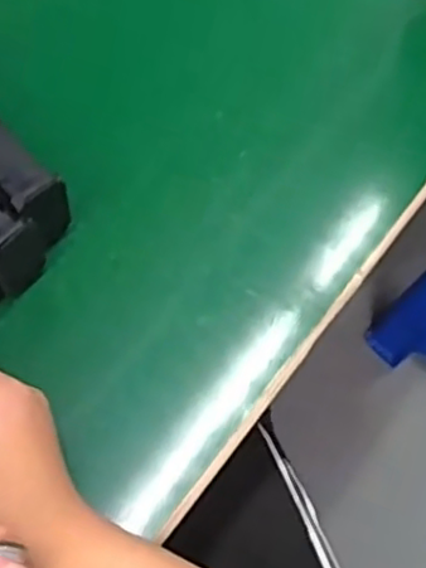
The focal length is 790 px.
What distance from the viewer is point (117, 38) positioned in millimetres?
588

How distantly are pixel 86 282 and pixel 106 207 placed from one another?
0.06 meters

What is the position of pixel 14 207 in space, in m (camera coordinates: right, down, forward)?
(-0.118, -0.046, 0.464)

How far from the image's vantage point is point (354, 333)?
4.156 feet

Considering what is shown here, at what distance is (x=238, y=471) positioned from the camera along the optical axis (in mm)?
617

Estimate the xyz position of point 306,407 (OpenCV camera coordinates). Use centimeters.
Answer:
(14.2, 18.7, 122.6)

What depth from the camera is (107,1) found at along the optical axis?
0.60 m

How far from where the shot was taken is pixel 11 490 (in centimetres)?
38.4

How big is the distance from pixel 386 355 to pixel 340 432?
141 mm

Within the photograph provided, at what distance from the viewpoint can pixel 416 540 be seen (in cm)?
117.3

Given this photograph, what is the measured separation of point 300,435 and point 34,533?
0.86 m

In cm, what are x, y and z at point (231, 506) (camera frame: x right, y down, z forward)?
(1.3, 16.5, 59.8)

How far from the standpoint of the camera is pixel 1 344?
0.49 meters

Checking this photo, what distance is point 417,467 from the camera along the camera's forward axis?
3.958ft

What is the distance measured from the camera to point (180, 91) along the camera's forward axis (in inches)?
22.82
